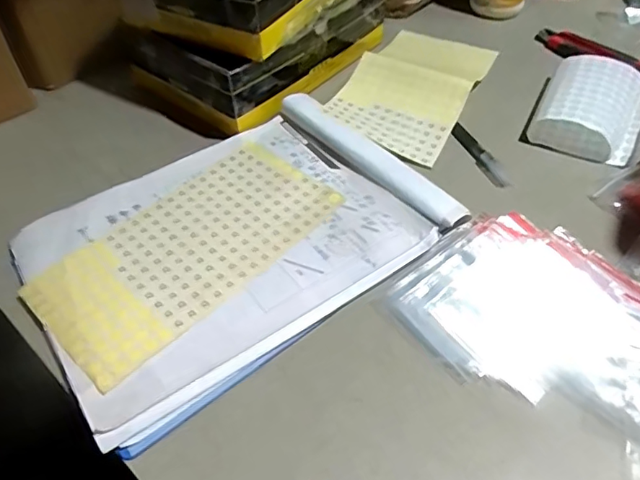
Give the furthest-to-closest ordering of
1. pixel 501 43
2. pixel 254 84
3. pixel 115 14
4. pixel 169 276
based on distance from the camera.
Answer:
pixel 501 43 > pixel 115 14 > pixel 254 84 > pixel 169 276

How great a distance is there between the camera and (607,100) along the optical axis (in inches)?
20.07

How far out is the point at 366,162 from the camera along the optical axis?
0.484 metres

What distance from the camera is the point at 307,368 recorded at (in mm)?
367

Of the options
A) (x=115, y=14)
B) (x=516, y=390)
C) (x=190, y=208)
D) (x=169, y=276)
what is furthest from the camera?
(x=115, y=14)

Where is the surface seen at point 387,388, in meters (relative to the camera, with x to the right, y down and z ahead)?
(0.045, 0.101, 0.358)

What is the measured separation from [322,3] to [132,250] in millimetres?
291

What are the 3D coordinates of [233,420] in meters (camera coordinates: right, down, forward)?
(-0.056, 0.117, 0.342)

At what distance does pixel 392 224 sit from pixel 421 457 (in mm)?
183

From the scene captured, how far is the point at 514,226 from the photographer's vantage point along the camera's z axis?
1.394ft

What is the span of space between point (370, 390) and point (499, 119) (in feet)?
1.044

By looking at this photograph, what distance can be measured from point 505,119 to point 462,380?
0.290m

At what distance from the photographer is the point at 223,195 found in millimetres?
469

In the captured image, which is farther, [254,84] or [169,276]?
[254,84]

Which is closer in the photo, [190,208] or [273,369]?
[273,369]

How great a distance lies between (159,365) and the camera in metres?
0.353

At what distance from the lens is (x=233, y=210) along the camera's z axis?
456mm

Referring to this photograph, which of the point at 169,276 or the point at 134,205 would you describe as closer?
the point at 169,276

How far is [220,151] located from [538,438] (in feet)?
1.165

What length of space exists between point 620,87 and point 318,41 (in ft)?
0.991

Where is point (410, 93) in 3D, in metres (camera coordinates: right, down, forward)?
(0.094, -0.151, 0.547)

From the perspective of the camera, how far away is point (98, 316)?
1.237 ft

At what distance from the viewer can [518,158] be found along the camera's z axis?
1.624ft
